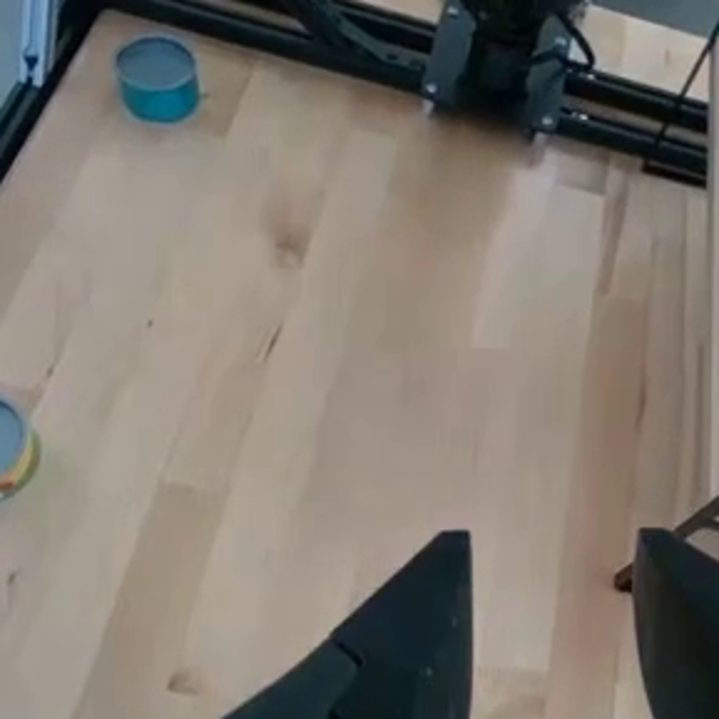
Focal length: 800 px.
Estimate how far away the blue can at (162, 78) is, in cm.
62.3
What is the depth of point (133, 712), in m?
0.477
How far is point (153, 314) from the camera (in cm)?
58.8
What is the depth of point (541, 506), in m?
0.584
